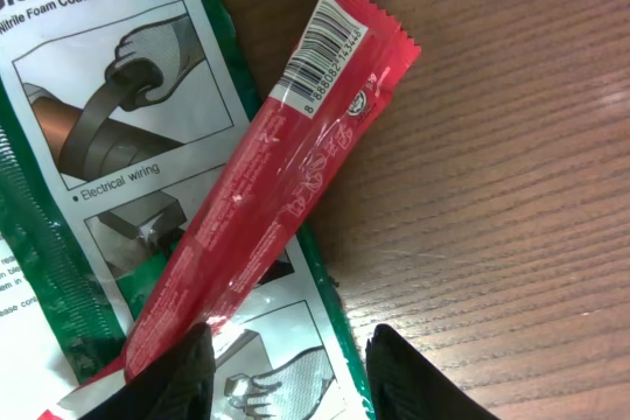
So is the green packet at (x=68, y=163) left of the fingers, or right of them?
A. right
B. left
B
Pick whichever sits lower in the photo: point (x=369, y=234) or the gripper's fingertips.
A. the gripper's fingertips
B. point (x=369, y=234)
A
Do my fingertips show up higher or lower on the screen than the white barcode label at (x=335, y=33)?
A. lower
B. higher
A
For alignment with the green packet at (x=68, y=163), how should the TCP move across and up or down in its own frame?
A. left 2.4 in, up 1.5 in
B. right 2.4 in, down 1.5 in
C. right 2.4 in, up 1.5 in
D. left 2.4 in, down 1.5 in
A
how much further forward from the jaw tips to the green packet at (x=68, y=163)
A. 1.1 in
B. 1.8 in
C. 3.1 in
A
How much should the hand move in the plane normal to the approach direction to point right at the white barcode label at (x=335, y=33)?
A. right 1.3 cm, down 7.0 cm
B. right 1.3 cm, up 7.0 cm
B
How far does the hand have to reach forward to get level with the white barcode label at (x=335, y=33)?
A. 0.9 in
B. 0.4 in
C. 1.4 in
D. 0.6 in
C
